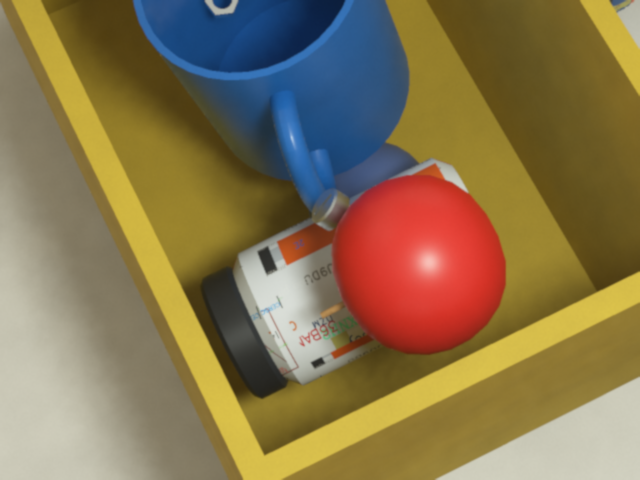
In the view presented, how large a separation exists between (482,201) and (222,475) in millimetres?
177

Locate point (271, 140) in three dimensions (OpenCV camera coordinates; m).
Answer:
(-0.020, -0.041, 0.625)

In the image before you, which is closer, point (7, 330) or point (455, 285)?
point (455, 285)

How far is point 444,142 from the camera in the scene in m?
0.733

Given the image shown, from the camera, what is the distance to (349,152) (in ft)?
2.139

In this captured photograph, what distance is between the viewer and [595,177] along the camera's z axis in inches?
25.24

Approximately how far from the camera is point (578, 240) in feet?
2.297

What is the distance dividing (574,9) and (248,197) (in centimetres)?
20.6

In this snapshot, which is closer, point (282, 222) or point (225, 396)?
point (225, 396)

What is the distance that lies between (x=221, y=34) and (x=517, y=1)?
0.443 feet

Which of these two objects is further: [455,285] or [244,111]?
[244,111]

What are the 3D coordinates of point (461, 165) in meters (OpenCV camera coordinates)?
(0.068, -0.036, 0.729)

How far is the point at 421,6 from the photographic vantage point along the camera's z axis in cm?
75.8

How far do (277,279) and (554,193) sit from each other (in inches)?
6.23

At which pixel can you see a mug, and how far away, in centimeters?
(312, 86), 58.6 centimeters

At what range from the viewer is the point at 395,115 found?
661 millimetres

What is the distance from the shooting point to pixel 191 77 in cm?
58.1

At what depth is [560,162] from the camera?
0.675 metres
